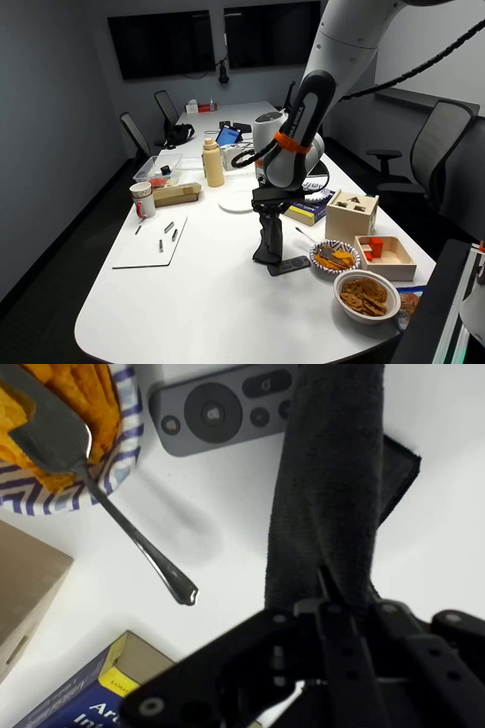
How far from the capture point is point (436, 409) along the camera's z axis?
25.9 centimetres

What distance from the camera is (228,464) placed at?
0.936 feet

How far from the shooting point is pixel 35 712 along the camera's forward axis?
1.379 feet

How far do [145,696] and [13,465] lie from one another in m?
0.26

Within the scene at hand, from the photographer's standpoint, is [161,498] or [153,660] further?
[153,660]

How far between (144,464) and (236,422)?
76 millimetres

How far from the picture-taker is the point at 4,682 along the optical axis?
41.5 centimetres

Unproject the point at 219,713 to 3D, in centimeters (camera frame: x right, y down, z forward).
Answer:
(-0.5, 3.8, 8.7)

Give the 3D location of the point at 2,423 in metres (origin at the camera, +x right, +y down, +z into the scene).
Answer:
(-0.149, -0.076, 0.252)

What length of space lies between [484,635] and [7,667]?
0.36 meters

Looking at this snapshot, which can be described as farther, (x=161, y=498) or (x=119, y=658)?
(x=119, y=658)

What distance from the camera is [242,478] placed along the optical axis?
0.954ft

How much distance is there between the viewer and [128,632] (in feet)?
1.21

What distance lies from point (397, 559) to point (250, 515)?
13.0 cm

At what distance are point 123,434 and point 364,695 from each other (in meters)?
0.22

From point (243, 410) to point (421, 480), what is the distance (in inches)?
5.57

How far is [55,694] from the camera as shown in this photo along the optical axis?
0.41 m

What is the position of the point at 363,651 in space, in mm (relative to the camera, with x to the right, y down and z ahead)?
(31, 27, 96)

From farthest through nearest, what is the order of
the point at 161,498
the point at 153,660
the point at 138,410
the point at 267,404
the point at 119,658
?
the point at 153,660 > the point at 119,658 > the point at 161,498 > the point at 267,404 > the point at 138,410

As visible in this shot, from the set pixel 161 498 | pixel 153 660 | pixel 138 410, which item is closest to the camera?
pixel 138 410

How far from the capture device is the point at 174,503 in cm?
30.4

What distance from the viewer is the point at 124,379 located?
230 millimetres

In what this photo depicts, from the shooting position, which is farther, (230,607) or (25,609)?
(230,607)
